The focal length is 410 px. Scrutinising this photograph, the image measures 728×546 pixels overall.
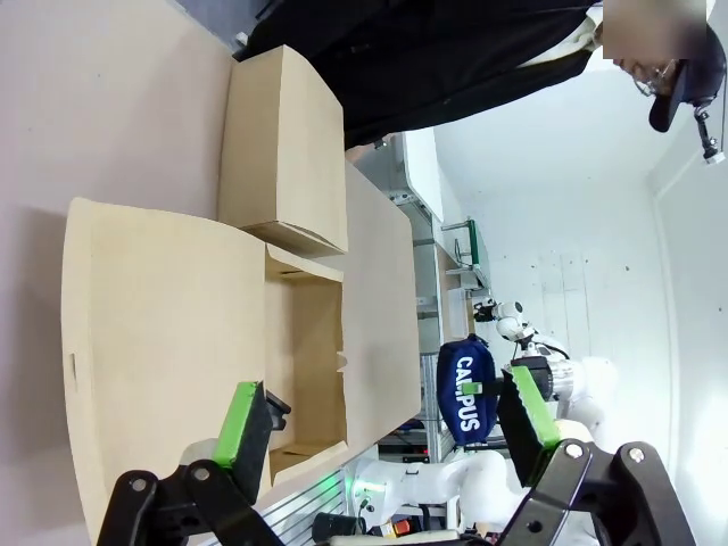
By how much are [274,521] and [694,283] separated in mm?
3459

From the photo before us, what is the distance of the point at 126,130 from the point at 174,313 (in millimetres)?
200

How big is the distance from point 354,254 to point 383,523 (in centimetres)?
75.1

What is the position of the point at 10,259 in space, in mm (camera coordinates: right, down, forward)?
(-266, -14, 228)

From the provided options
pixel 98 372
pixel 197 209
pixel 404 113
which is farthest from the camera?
pixel 404 113

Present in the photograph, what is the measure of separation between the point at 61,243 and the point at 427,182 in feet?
4.80

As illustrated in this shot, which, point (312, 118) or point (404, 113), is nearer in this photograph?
point (312, 118)

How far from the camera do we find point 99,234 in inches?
9.66

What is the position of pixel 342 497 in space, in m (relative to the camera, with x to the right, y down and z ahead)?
(-0.053, 0.552, 0.941)

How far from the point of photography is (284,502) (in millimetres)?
724

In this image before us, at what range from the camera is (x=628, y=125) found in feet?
8.55

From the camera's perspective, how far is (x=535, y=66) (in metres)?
0.64

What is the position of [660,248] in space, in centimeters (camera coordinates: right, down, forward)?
(265.9, -27.3, 302.2)

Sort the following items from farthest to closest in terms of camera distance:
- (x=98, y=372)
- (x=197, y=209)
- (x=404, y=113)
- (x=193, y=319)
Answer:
(x=404, y=113) > (x=197, y=209) > (x=193, y=319) > (x=98, y=372)

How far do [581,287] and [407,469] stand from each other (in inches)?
114.32

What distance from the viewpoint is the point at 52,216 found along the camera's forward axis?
0.27 m

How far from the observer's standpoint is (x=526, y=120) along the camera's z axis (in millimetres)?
2753

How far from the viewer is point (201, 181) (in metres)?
0.44

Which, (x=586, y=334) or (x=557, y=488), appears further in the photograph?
(x=586, y=334)

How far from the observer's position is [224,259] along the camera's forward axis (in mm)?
343

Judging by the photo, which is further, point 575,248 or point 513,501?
point 575,248

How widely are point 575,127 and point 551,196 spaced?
84.4 centimetres

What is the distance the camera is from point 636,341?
297.8 centimetres
